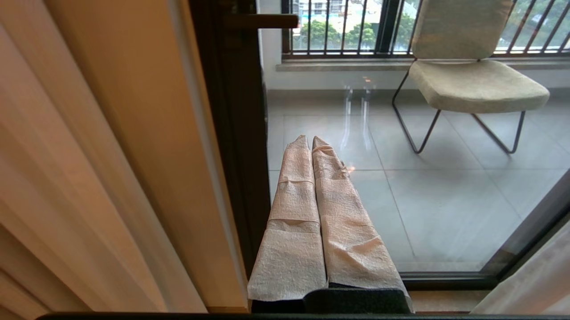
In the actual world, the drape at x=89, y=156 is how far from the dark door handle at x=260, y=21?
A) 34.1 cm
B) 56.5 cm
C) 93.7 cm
A

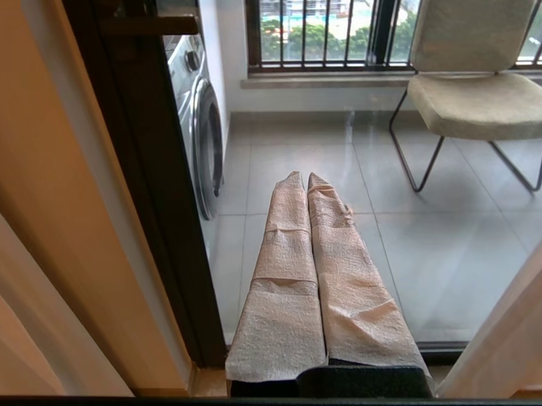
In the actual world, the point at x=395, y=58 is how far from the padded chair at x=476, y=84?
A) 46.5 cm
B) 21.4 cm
A

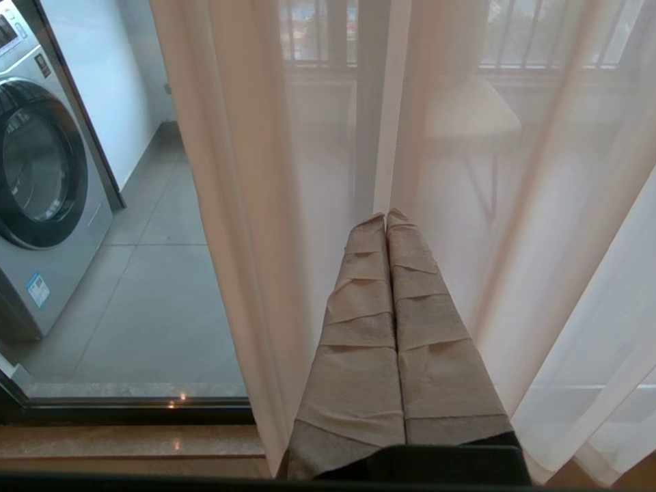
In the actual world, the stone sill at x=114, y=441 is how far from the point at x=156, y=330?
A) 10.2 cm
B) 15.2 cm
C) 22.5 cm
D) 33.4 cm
D

